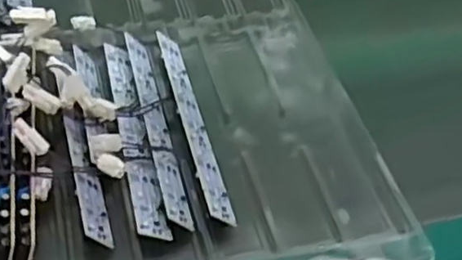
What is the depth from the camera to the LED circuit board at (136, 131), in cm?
45.4
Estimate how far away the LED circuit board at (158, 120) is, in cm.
46.2
